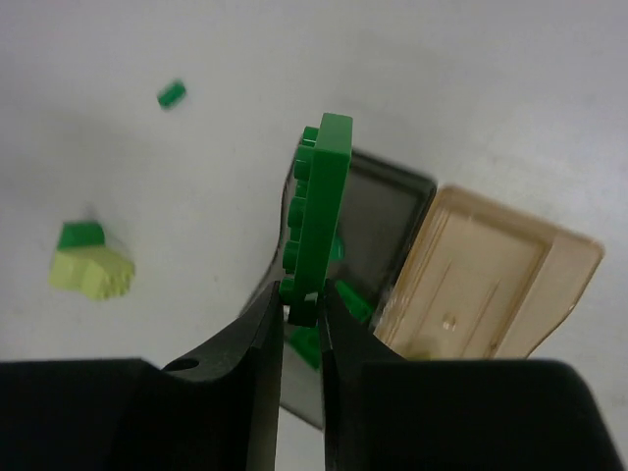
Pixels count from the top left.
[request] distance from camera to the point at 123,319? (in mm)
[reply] approx. 350mm
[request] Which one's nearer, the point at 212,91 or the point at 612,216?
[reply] the point at 612,216
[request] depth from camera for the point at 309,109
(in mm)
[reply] approx. 277mm
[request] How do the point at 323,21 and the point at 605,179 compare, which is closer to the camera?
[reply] the point at 605,179
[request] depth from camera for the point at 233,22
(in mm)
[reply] approx. 291mm
